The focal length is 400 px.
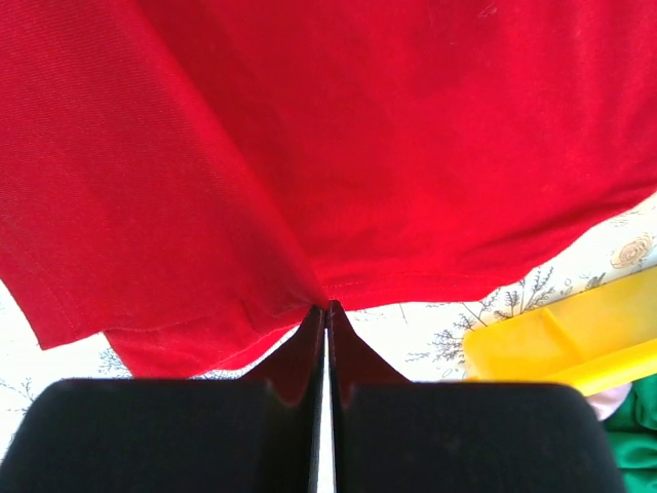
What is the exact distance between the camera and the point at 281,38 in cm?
13.1

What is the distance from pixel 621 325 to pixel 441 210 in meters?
0.129

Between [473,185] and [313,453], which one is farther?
[473,185]

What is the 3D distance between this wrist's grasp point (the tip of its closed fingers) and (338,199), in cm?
4.7

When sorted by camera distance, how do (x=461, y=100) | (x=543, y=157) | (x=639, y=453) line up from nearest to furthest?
(x=461, y=100)
(x=543, y=157)
(x=639, y=453)

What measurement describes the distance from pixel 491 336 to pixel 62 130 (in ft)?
0.774

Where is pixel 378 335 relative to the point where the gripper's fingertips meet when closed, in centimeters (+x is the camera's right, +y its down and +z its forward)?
(3.0, 3.0, 8.8)

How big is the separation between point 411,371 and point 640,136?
0.587ft

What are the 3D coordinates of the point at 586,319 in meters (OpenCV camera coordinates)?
(0.148, 0.039, 0.228)

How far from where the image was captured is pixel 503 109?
0.160 m

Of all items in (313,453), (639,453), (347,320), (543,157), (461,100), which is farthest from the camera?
(639,453)

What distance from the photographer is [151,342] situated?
190 mm

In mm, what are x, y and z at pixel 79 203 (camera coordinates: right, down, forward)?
(-93, -18, 150)

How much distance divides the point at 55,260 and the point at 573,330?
0.258 metres

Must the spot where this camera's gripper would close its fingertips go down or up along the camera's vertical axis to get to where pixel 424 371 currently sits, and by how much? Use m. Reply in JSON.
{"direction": "down", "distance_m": 0.061}

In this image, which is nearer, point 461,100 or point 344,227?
point 461,100

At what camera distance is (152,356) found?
195mm

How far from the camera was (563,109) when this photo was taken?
0.534 feet

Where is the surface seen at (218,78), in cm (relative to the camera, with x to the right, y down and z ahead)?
(-3.8, -5.9, 13.6)

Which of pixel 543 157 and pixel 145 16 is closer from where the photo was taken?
pixel 145 16

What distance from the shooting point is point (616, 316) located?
0.224 metres

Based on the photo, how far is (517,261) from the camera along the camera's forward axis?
7.92 inches

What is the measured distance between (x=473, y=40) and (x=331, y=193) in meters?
0.077

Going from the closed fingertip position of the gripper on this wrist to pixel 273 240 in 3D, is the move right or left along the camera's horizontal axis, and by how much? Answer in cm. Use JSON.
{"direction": "left", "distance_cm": 2.1}

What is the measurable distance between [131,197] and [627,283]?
27.4 centimetres

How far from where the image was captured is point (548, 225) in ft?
0.645

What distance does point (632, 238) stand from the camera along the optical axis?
0.231 m
